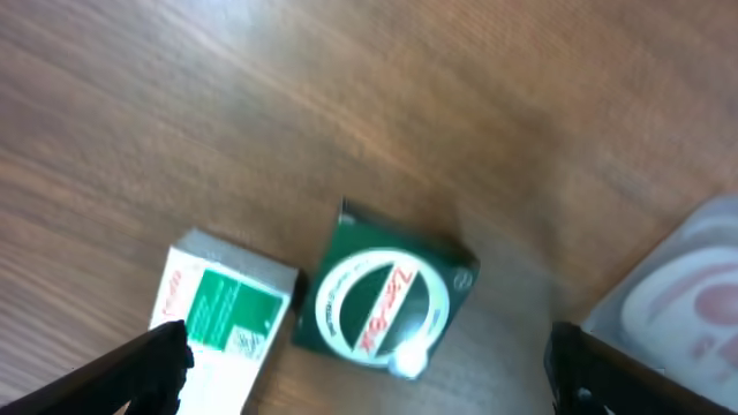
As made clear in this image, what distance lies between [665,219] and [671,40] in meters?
0.080

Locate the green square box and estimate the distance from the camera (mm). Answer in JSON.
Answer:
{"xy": [384, 302], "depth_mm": 153}

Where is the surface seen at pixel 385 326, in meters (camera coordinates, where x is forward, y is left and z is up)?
(0.157, -0.007, -0.050)

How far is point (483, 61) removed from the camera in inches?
5.99

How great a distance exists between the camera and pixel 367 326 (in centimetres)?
15.7

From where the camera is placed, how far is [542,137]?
0.162 metres

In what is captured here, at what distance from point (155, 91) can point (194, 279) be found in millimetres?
77

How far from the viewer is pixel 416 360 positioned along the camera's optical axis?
0.164 m

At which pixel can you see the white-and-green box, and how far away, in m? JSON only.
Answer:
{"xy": [221, 311], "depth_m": 0.152}

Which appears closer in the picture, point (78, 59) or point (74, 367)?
point (78, 59)

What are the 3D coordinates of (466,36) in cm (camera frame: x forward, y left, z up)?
(14.9, -3.9, 6.9)

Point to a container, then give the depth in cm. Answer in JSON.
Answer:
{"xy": [680, 311], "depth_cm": 15.0}

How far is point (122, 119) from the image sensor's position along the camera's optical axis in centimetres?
15.3

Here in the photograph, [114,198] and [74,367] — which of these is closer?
[114,198]

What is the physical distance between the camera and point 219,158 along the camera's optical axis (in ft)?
0.522

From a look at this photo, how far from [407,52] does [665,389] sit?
0.132 metres

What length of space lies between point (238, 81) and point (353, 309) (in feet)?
0.341

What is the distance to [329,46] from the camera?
0.148 m

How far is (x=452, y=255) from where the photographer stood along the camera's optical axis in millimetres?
153
